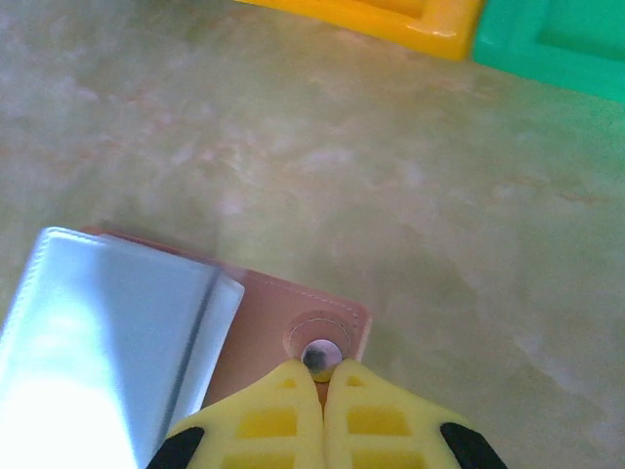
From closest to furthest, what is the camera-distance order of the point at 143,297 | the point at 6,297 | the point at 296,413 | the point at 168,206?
the point at 296,413 → the point at 143,297 → the point at 168,206 → the point at 6,297

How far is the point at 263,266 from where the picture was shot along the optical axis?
15.7 cm

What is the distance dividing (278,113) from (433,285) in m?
0.098

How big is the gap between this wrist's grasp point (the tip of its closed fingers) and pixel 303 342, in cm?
1.1

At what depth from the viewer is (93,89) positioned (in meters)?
0.213

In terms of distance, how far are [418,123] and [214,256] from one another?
0.101m

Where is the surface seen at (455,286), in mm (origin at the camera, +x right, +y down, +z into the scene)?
(48, 18, 131)

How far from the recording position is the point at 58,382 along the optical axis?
12.4cm

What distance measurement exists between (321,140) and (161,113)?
9.0 centimetres

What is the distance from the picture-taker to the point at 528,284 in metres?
0.123

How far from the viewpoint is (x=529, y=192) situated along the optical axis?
128 millimetres

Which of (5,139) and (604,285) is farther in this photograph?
(5,139)

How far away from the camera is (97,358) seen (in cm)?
12.5

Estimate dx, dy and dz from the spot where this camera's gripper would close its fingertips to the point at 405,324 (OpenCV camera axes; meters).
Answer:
(0.030, -0.005, 0.041)

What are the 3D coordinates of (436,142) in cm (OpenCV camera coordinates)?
(4.5, -3.5, 14.2)

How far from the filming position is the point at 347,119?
0.156m

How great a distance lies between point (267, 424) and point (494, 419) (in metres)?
0.084

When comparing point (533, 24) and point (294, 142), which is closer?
point (533, 24)

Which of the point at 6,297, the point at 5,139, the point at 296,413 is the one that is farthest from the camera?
the point at 5,139

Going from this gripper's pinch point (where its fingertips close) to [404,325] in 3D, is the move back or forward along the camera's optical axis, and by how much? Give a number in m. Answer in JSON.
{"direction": "forward", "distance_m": 0.041}

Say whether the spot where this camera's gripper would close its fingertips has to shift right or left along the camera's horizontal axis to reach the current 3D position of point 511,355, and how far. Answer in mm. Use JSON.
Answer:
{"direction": "right", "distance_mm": 61}

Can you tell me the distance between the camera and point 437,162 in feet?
0.462

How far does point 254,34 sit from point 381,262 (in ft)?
0.411

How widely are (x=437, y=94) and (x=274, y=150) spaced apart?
70mm

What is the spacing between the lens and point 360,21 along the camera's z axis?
0.424ft

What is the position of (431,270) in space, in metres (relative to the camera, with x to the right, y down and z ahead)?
(0.041, 0.012, 0.135)

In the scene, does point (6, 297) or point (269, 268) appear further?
point (6, 297)
